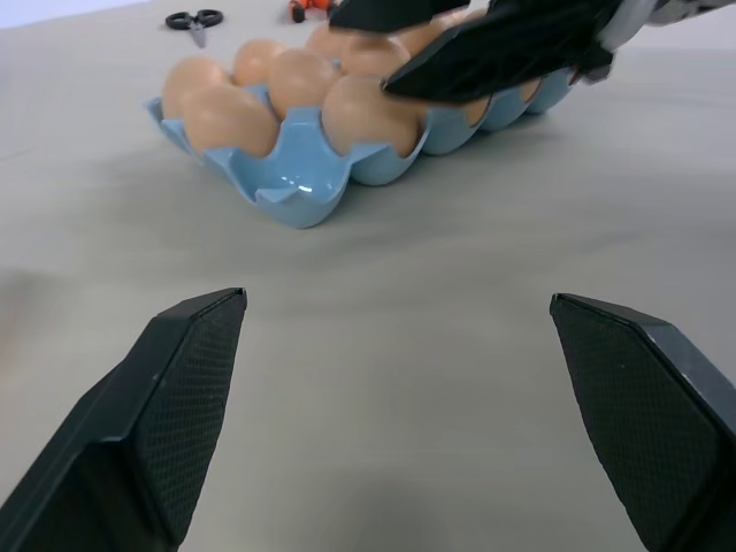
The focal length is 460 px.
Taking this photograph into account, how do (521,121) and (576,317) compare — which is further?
(521,121)

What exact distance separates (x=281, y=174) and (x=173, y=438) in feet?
0.559

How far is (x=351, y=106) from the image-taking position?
0.208 meters

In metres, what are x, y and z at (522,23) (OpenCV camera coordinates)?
(0.055, -0.090, 0.157)

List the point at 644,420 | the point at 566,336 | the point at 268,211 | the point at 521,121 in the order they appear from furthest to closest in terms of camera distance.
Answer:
the point at 521,121
the point at 268,211
the point at 566,336
the point at 644,420

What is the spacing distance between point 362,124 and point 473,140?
9.0cm

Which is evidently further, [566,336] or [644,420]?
[566,336]

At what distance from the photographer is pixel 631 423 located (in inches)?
2.83

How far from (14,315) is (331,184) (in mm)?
142

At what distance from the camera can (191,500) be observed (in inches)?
2.75

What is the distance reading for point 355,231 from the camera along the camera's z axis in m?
0.212

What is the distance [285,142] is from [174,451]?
0.178 meters

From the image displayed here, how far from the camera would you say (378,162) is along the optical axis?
0.684 ft

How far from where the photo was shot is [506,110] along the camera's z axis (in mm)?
251

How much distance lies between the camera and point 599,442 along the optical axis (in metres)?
0.080

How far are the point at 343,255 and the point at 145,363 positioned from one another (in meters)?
0.138

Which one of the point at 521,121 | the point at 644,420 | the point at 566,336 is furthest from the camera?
the point at 521,121

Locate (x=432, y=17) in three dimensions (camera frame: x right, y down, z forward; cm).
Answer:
(3.4, -13.3, 22.9)

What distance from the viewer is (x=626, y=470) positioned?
0.238 feet

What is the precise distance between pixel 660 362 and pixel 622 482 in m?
0.022

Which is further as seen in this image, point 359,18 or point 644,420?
point 359,18

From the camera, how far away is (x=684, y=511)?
2.41 inches

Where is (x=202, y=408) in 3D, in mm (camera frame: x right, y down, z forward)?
(-27, 22, 75)
